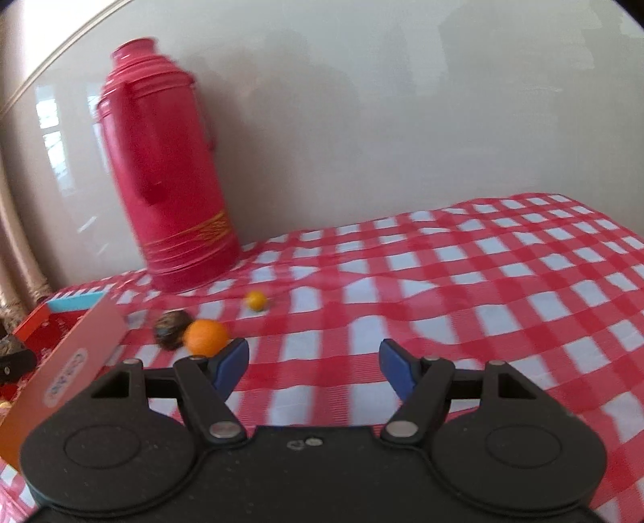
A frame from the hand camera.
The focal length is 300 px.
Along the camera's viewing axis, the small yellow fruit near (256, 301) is 11.5 inches out.
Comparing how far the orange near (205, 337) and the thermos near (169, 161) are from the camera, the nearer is the orange.
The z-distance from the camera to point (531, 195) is 16.1 inches.
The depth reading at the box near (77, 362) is 8.7 inches.
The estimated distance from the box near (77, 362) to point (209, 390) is 10.4 inches.
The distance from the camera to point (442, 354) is 7.4 inches.
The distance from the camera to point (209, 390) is 2.9 inches.
